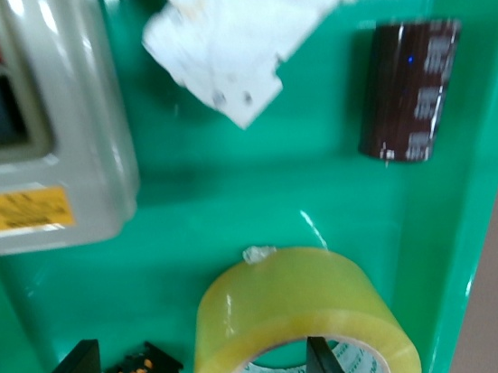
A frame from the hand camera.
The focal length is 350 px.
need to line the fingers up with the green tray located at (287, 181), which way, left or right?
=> right
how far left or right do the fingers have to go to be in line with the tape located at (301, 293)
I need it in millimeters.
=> 43 to the right
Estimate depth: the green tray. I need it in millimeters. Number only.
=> 167
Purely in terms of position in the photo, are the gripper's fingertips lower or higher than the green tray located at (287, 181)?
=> lower
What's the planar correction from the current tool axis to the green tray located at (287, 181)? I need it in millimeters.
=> 39 to the right and 76 up
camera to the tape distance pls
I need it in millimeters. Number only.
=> 156
